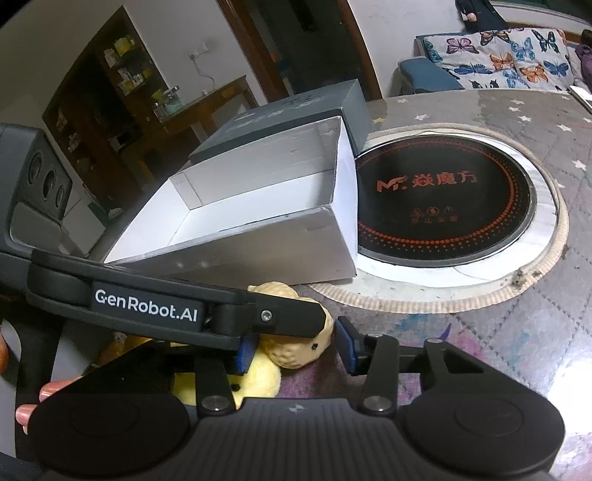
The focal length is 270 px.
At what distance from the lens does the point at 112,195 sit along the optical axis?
10.259 feet

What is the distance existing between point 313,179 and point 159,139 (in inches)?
61.57

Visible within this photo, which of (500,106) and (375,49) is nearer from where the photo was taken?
(500,106)

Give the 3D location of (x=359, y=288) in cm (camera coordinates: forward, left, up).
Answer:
(19.9, -4.7, -2.4)

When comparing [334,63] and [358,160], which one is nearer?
[358,160]

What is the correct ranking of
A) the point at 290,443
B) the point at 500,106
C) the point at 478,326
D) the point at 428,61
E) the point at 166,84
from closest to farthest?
the point at 290,443 < the point at 478,326 < the point at 500,106 < the point at 428,61 < the point at 166,84

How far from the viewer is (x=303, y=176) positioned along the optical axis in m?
0.334

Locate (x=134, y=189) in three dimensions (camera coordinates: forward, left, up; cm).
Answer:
(319.1, 215.8, 89.6)

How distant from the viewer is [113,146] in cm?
300.0

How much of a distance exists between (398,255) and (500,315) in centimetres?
9.3

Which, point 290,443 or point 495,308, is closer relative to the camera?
point 290,443

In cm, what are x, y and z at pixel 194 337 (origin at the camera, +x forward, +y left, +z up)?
(7.0, 2.8, -2.2)

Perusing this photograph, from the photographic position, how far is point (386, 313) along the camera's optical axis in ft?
0.574

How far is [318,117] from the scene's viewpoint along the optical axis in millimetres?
303

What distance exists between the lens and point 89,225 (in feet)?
9.016

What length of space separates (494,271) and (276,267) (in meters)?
0.164

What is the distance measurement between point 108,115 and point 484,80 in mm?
4074

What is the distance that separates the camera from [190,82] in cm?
184.6

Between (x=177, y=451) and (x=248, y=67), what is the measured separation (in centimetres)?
222.6

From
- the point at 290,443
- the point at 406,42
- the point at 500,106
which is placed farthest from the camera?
the point at 406,42

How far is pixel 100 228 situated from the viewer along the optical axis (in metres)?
2.923

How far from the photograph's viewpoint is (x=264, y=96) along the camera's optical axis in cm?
186.8

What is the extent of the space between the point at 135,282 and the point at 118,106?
4.003 meters
